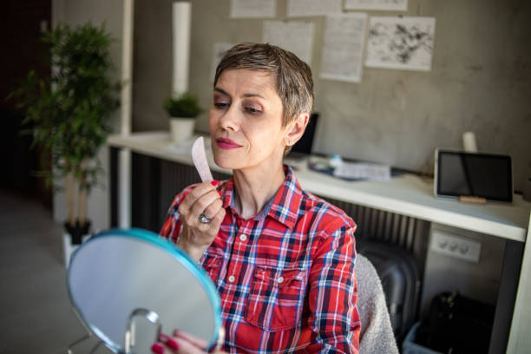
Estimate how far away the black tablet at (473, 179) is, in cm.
169.1
